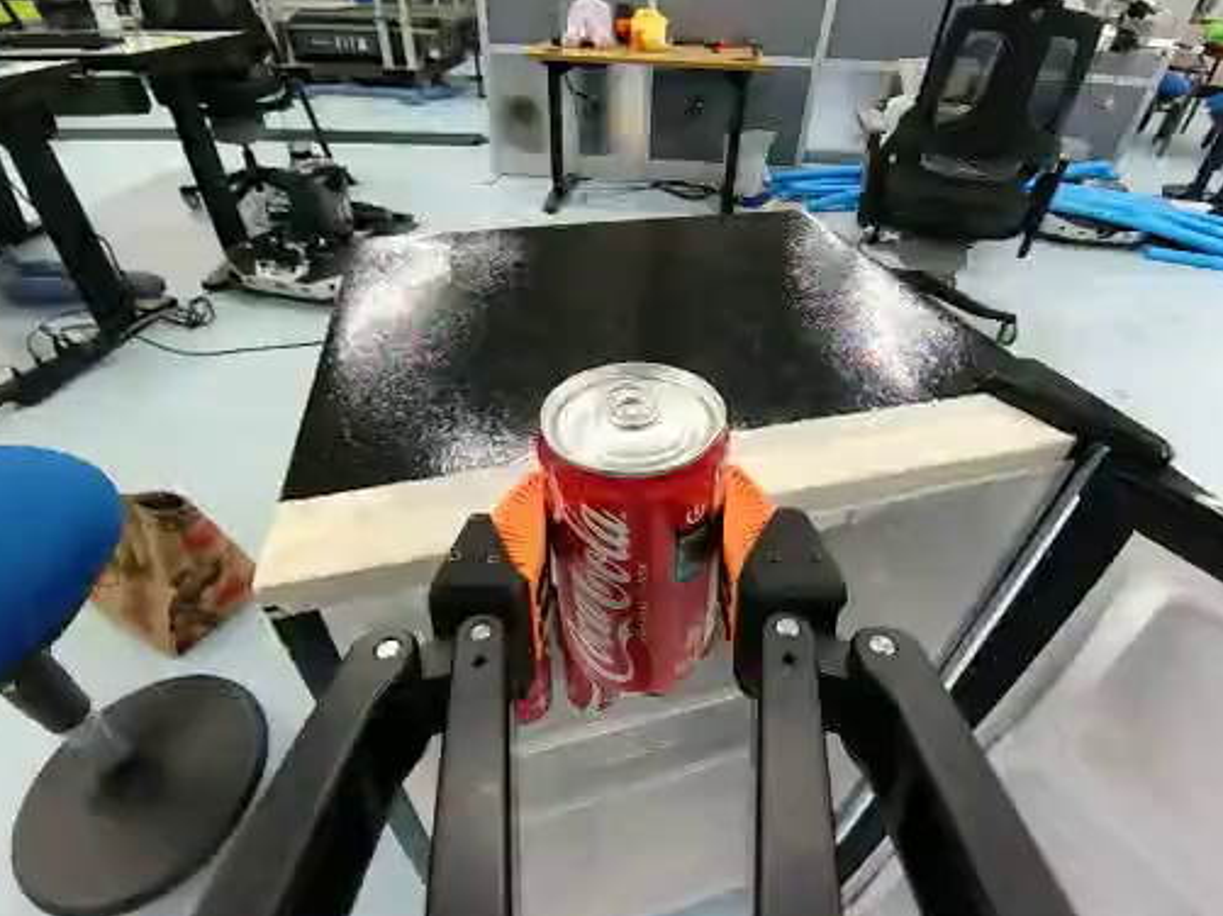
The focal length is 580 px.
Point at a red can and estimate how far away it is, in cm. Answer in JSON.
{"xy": [634, 566], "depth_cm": 16.8}
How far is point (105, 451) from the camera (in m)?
1.42
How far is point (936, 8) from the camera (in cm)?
272.2
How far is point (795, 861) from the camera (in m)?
0.09
